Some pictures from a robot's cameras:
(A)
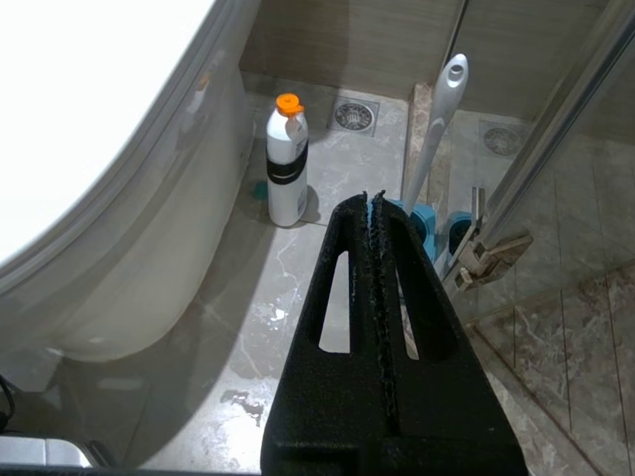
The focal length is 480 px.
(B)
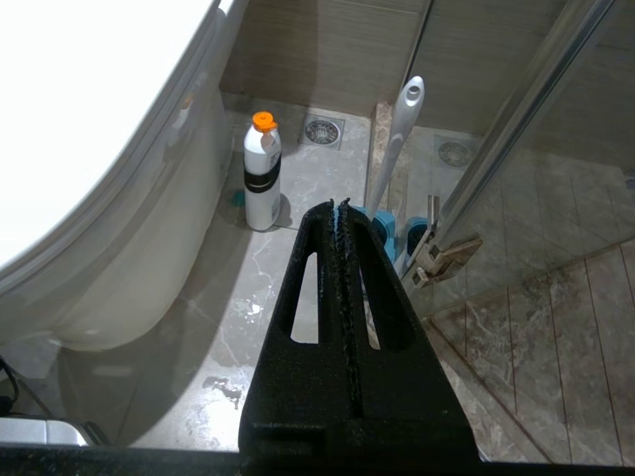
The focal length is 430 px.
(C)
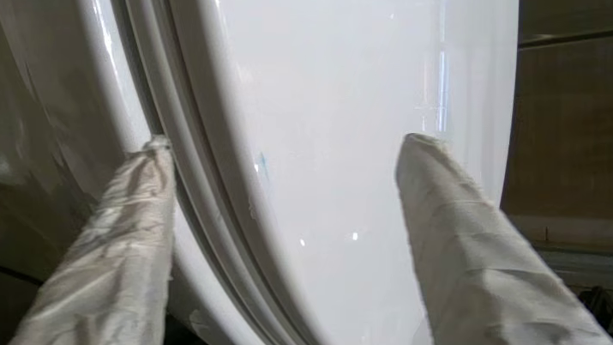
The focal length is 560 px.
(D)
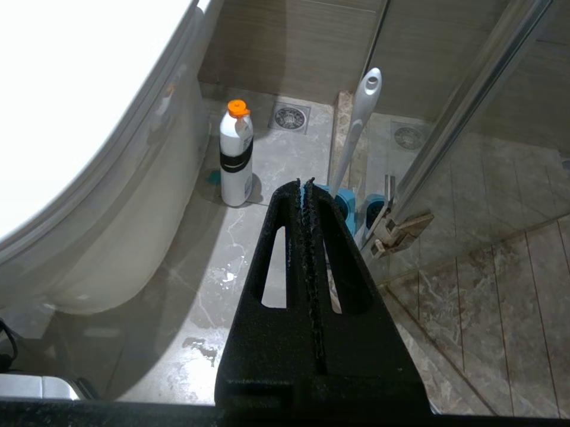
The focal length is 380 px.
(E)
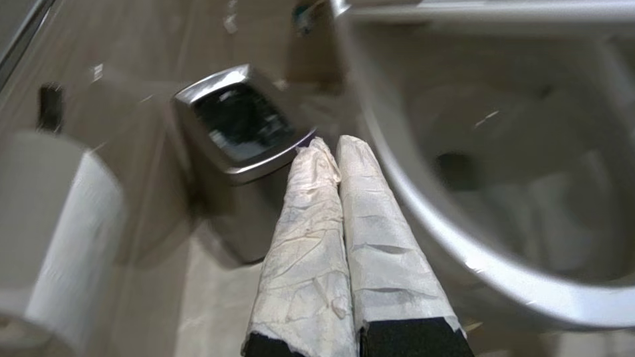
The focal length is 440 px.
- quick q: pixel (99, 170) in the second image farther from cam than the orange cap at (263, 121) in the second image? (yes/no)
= No.
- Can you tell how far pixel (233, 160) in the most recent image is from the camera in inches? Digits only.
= 25.5
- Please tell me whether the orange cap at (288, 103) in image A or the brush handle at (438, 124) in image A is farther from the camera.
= orange cap
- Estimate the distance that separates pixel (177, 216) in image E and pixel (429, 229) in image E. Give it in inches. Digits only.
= 19.2
